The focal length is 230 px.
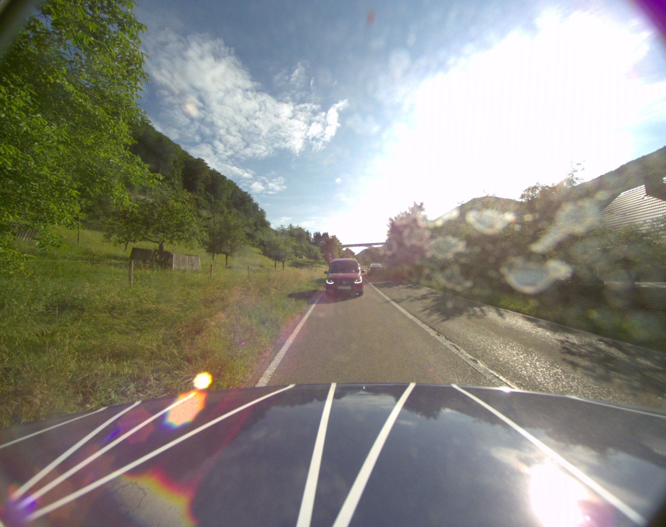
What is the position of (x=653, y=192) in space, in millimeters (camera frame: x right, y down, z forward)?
(23457, -5377, 17189)

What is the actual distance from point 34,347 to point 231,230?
17911mm

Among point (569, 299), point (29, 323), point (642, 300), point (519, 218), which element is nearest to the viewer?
point (29, 323)

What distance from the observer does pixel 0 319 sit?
3560mm

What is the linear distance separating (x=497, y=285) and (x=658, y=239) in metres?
4.98

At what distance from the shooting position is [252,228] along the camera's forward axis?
58936mm

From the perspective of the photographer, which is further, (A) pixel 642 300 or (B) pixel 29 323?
(A) pixel 642 300

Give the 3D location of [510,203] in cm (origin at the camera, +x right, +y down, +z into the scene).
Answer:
(1376, -484, 1829)

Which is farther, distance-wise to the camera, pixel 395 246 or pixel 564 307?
pixel 395 246

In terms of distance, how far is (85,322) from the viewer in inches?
174

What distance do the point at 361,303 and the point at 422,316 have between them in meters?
2.82

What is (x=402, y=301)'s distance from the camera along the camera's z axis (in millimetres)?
9577

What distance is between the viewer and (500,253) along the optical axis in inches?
478

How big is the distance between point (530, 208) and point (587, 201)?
142 inches

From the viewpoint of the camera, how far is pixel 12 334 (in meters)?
3.74

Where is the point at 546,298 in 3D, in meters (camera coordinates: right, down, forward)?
(8.85, 1.36, 9.77)

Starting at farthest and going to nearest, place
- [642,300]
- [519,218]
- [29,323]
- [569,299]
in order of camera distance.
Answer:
[519,218], [569,299], [642,300], [29,323]

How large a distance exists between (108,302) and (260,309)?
144 inches

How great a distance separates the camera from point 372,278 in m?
22.8

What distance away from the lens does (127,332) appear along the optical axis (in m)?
4.64

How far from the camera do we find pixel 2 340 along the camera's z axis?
126 inches

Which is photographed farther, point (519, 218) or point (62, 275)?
point (519, 218)

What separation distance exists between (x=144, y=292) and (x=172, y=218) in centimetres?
760
